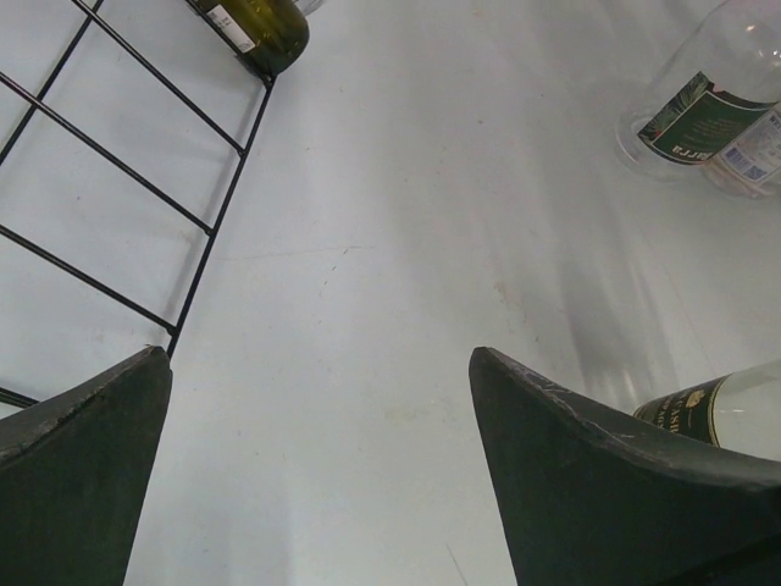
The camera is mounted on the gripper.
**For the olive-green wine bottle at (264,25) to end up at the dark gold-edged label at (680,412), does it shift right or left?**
right

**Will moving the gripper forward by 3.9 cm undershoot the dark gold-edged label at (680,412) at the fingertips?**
Yes

